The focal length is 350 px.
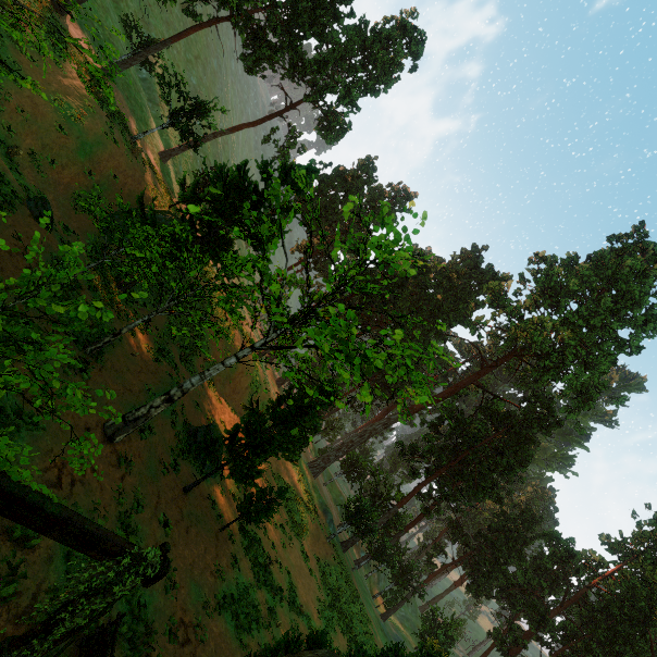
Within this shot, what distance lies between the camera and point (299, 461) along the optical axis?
38.4 m

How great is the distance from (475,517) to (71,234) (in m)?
69.8

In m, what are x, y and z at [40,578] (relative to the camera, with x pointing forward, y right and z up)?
(7.69, -6.38, -5.52)

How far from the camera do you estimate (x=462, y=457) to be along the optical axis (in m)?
41.2

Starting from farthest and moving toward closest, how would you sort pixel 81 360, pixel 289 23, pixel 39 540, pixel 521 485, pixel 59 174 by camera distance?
pixel 521 485 > pixel 289 23 > pixel 59 174 > pixel 81 360 > pixel 39 540

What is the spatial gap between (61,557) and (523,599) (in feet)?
180

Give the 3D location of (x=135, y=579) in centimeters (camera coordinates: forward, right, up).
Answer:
(557, -308, -400)

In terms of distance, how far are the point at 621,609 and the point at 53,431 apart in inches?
2279

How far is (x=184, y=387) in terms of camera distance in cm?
1288

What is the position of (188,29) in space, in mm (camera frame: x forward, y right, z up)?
(28508, -11704, 24964)

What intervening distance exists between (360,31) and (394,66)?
17.2ft

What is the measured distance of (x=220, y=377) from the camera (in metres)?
31.2

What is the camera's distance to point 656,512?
149 ft

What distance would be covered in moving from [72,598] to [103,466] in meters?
6.93

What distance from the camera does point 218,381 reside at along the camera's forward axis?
3081cm

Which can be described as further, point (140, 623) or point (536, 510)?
point (536, 510)

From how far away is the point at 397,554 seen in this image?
4854 centimetres

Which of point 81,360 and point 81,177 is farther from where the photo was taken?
point 81,177

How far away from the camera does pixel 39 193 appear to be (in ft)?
59.2

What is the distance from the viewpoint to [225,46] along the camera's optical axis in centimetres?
7521

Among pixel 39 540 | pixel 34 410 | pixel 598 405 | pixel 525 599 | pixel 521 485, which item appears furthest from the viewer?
pixel 598 405

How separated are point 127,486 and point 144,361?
7.82 m

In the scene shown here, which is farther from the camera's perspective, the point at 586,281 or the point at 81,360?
the point at 586,281
